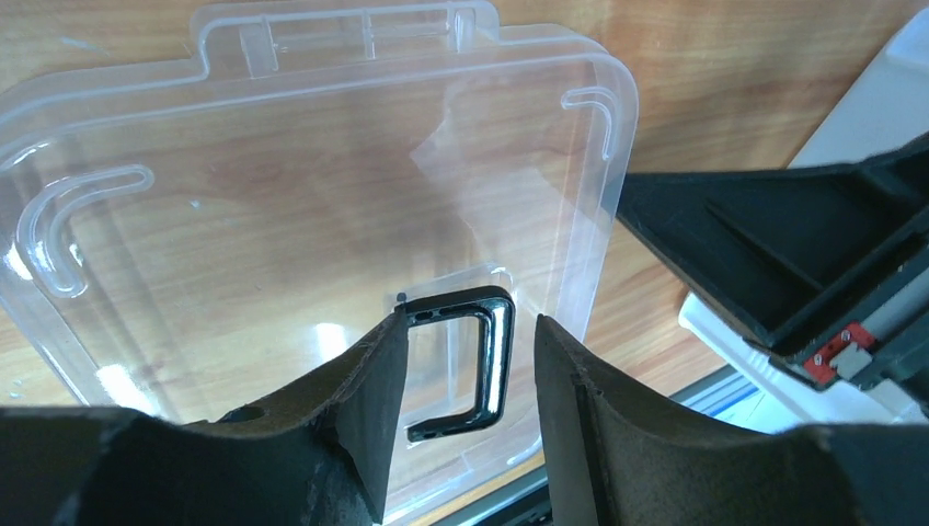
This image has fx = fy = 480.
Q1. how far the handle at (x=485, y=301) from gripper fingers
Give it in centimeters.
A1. 1.7 centimeters from the fingertips.

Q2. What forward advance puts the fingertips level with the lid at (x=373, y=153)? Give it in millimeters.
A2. 32 millimeters ahead.

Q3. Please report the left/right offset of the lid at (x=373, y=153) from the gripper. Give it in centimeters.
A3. 2.8 centimeters to the left or so.

